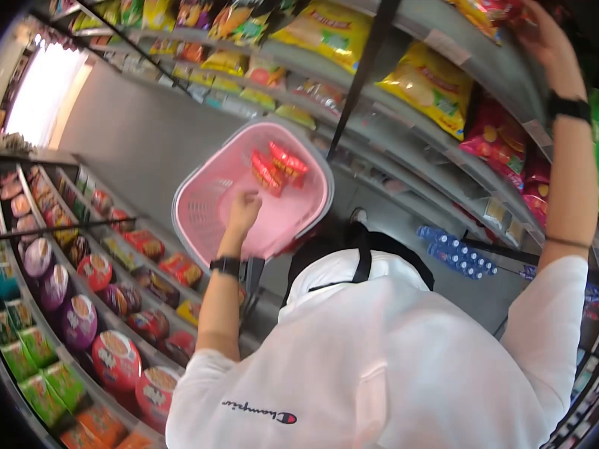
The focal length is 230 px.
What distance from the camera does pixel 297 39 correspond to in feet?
1.217

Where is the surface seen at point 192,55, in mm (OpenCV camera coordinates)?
(-399, -600, 596)

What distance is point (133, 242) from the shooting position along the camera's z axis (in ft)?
3.169

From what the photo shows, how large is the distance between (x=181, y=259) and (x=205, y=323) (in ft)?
2.996

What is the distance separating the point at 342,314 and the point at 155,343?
2.354 feet

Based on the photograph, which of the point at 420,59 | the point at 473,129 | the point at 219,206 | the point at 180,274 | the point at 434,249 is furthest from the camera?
the point at 434,249

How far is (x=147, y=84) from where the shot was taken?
1127 mm

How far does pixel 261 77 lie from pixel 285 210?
44.1cm

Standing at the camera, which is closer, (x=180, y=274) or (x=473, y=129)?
(x=473, y=129)

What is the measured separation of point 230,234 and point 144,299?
0.640 metres

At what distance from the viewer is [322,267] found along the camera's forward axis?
427 mm

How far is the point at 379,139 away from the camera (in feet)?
2.052

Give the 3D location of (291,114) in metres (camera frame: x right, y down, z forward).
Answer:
(-0.034, -0.420, 0.815)

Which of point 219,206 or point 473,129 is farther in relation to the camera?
point 219,206

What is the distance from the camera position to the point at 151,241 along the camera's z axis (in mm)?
1074

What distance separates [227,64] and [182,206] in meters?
0.462

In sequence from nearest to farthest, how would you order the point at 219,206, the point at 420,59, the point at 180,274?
the point at 420,59 → the point at 219,206 → the point at 180,274

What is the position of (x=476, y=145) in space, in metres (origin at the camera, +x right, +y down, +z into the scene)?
(0.374, -0.166, 0.360)

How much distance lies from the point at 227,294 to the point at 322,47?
0.501m

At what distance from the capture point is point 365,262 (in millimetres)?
367

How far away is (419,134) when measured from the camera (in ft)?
1.387

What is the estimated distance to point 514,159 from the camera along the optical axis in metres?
0.331

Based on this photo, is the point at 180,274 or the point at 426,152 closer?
the point at 426,152
